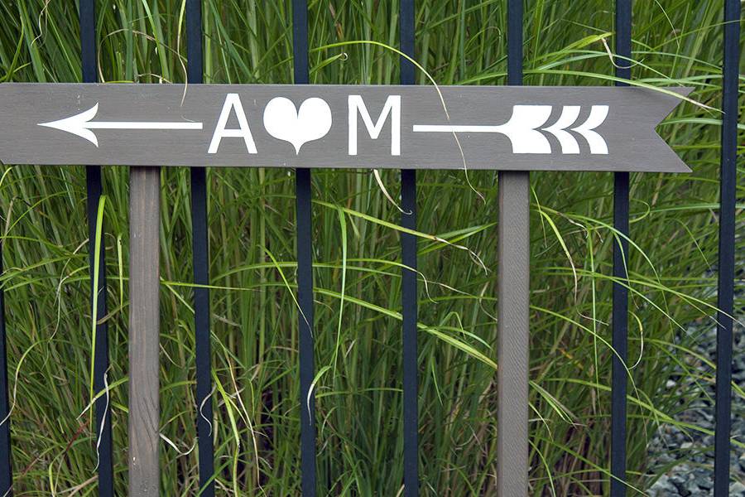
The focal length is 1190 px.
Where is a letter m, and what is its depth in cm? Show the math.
Pixel: (378, 124)
Edge pixels: (349, 116), (400, 127)
Apparent size = sqrt((400 - 349)^2 + (127 - 116)^2) = 52 px
Physical size ≈ 5.5 cm
Depth = focal length * physical size / apparent size = 1190 * 5.5 / 52 = 125.9 cm
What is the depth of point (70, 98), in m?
1.29
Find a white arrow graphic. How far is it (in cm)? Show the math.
Pixel: (534, 127)
Edge pixels: (413, 128), (602, 123)
Apparent size = sqrt((602 - 413)^2 + (128 - 123)^2) = 189 px
Physical size ≈ 20.0 cm
Depth = focal length * physical size / apparent size = 1190 * 20.0 / 189 = 125.9 cm
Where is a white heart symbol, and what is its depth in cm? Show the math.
Pixel: (297, 120)
Edge pixels: (264, 119), (330, 122)
Apparent size = sqrt((330 - 264)^2 + (122 - 119)^2) = 66 px
Physical size ≈ 7.1 cm
Depth = focal length * physical size / apparent size = 1190 * 7.1 / 66 = 128.0 cm
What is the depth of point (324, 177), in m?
1.40
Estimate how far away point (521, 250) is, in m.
1.30
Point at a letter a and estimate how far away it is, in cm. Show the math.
Pixel: (232, 132)
Edge pixels: (216, 152), (234, 94)
Apparent size = sqrt((234 - 216)^2 + (152 - 94)^2) = 61 px
Physical size ≈ 6.6 cm
Depth = focal length * physical size / apparent size = 1190 * 6.6 / 61 = 128.8 cm
